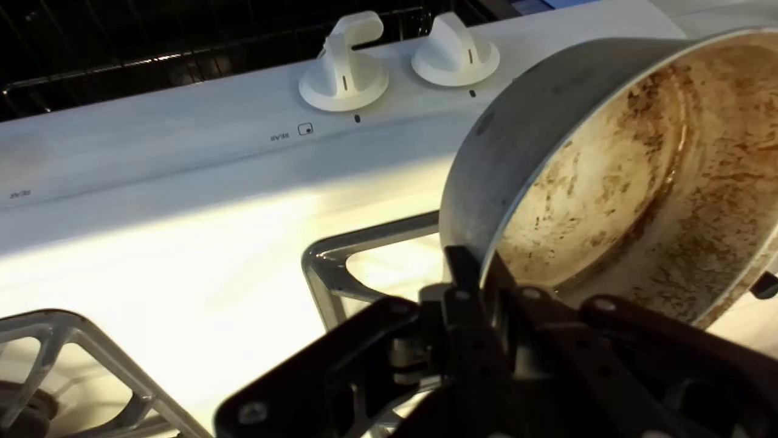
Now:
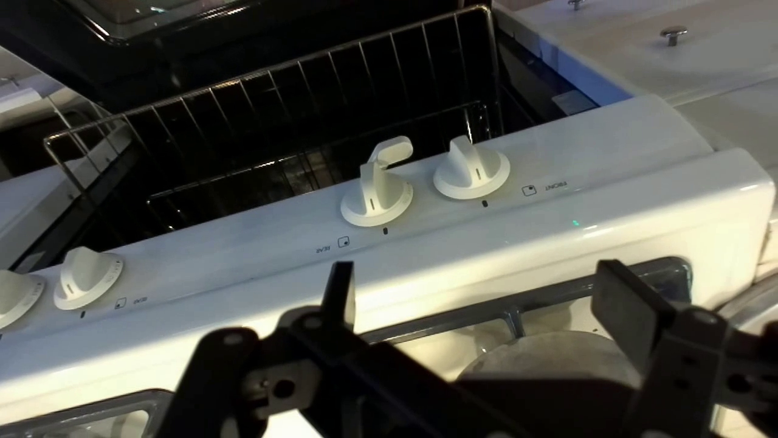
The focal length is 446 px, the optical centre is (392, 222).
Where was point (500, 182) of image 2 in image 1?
[491, 70]
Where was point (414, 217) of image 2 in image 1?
[392, 104]
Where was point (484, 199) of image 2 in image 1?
[471, 89]
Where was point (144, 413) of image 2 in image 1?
[34, 342]
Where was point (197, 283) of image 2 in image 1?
[105, 174]
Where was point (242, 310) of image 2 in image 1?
[175, 207]
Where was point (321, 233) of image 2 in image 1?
[275, 119]
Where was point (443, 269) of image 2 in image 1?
[431, 162]
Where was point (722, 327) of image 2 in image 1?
on the gripper
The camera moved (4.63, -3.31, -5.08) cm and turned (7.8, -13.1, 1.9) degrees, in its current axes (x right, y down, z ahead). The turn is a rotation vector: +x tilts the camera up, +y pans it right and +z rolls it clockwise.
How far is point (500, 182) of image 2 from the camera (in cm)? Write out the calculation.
Same point in image 1: (491, 70)
Lens distortion: small
Corrected for the turn = (491, 70) rotated by (-7.8, 13.1, -1.9) degrees = (595, 121)
Shift in x = 595 − 500 = 95 px
Pixels from centre = 595 − 392 = 203 px
Depth = (focal length × move right − pixels from centre × move ahead) ÷ shift = (446 × 4.63 − 203 × (-5.08)) ÷ 95 = (2064.98 − (-1031.24)) ÷ 95 = 3096.22 ÷ 95 = 32.6 cm
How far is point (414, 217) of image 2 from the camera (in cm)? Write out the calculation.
Same point in image 1: (392, 104)
Lens distortion: small
Corrected for the turn = (392, 104) rotated by (-7.8, 13.1, -1.9) degrees = (492, 164)
Shift in x = 492 − 414 = 78 px
Pixels from centre = 492 − 392 = 100 px
Depth = (focal length × move right − pixels from centre × move ahead) ÷ shift = (446 × 4.63 − 100 × (-5.08)) ÷ 78 = (2064.98 − (-508)) ÷ 78 = 2572.98 ÷ 78 = 33.0 cm
